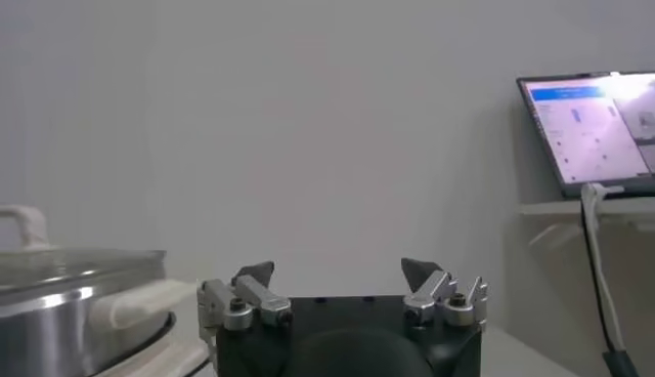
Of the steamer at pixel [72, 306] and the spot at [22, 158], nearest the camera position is the steamer at pixel [72, 306].
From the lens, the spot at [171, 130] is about 61.9cm away.
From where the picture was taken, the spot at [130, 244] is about 59.9cm away.
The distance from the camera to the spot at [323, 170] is 61.7cm.
